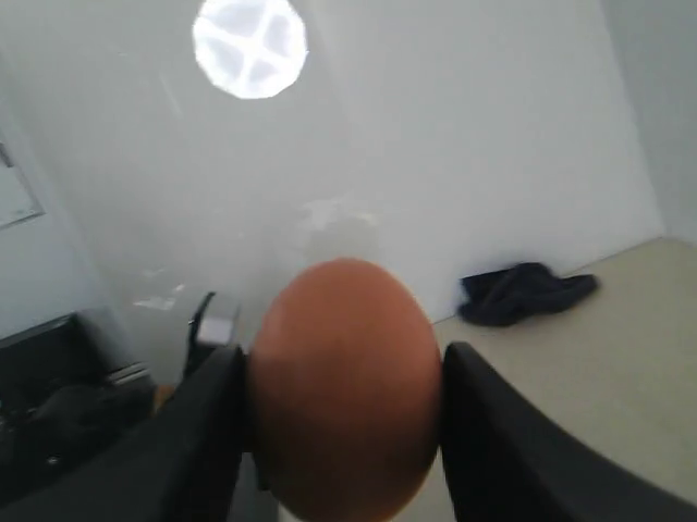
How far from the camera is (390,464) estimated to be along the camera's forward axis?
0.337 ft

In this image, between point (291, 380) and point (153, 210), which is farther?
point (153, 210)

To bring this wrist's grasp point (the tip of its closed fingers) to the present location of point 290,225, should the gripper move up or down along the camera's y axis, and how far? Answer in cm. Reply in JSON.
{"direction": "up", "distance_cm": 5.1}

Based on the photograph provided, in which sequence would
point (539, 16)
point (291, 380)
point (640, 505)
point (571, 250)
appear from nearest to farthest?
point (640, 505) → point (291, 380) → point (539, 16) → point (571, 250)

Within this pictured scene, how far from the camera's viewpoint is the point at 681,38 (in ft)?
2.33

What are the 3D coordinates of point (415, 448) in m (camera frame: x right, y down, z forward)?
(0.013, 0.041, 0.104)

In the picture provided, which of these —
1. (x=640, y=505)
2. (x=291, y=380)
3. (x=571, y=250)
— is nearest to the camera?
(x=640, y=505)

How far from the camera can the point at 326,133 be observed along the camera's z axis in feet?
2.56

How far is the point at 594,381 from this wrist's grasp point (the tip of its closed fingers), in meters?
0.59

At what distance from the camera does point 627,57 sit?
2.681 ft

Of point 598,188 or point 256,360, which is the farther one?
point 598,188

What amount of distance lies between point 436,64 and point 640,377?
19.33 inches

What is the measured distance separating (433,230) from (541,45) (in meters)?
0.32

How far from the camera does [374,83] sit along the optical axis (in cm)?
77.6

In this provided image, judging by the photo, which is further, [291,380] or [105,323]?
[105,323]

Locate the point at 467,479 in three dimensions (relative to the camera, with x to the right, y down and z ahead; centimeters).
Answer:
(2.2, 4.5, 10.1)

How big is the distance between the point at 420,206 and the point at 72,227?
509 millimetres

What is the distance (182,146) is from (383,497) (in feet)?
2.32

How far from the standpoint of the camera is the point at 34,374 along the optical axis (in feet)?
2.66

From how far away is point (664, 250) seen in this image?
0.89m

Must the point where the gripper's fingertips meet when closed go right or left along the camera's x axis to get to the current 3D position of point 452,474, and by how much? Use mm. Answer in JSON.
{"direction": "right", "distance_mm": 22}

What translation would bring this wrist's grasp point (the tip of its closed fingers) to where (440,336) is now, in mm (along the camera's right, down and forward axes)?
(150, 126, 739)

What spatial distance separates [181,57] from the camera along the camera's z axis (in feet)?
2.35

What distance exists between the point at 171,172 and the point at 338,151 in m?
0.24

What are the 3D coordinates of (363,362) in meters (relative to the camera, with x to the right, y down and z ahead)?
(0.003, 0.024, 0.104)

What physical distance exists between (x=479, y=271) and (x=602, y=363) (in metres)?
0.28

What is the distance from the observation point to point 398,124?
800 millimetres
